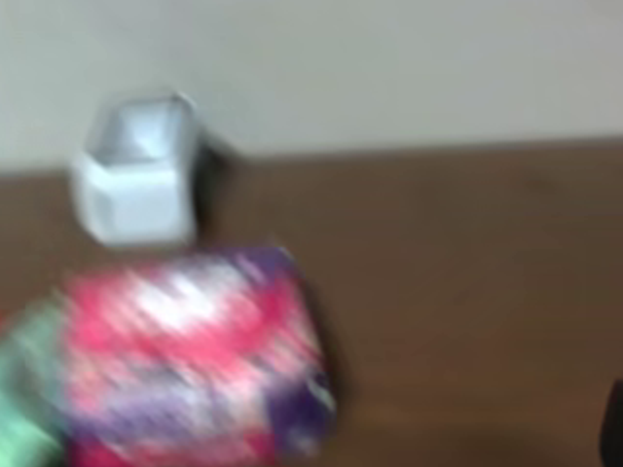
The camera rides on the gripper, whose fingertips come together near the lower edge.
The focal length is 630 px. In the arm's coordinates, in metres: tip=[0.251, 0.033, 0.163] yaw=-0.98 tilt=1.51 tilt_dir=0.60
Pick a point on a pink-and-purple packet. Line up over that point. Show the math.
Pink-and-purple packet: pixel (193, 372)
Where the gripper would land: below the picture
Error right in the picture ≈ -0.051 m
Error up in the picture ≈ 0.159 m
Picture right, in the arm's axes = (cos(yaw), sin(yaw)) = (cos(-0.98), sin(-0.98)) = (0.557, -0.830)
Picture up, in the arm's axes = (-sin(yaw), cos(yaw)) = (0.830, 0.557)
Move = error right × picture right + error up × picture up = -0.051 × (0.557, -0.830) + 0.159 × (0.830, 0.557) = (0.104, 0.131) m
Goal = tip + move = (0.251, 0.033) + (0.104, 0.131) = (0.355, 0.164) m
Length of the move = √(0.104² + 0.131²) = 0.167 m
Lined up before the move (within 0.02 m)? 0.167 ≥ 0.02, so no
